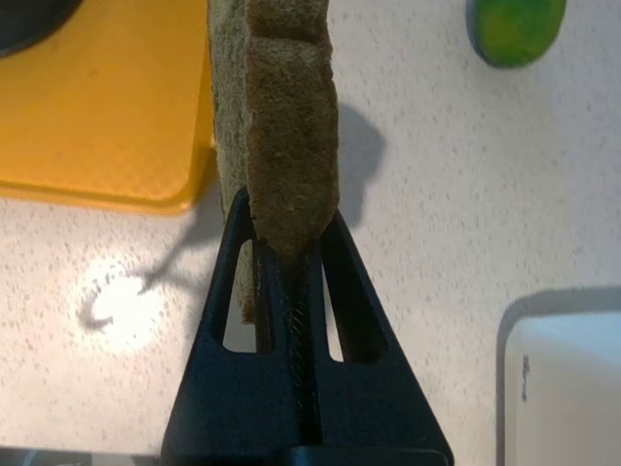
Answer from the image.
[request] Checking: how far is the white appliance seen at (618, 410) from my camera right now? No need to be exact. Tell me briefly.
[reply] The range from the camera to the white appliance seen at (618, 410) is 34 centimetres.
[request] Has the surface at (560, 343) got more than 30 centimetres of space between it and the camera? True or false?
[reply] true
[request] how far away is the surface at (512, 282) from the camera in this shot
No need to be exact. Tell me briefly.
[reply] The z-distance from the camera to the surface at (512, 282) is 46 centimetres.
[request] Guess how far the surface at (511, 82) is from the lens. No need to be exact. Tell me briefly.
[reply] Relative to the camera, the surface at (511, 82) sits at a depth of 46 centimetres.
